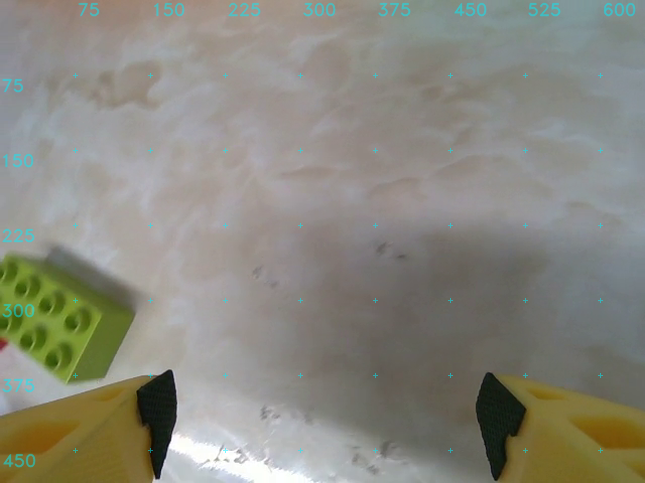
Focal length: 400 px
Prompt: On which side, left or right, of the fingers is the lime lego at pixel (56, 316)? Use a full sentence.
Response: The side of the gripper that the lime lego at pixel (56, 316) is on is the left.

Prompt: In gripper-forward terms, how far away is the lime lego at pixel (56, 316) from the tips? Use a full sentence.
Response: Looking down the gripper's axis, the fingertips are behind the lime lego at pixel (56, 316) by 6.6 centimetres.

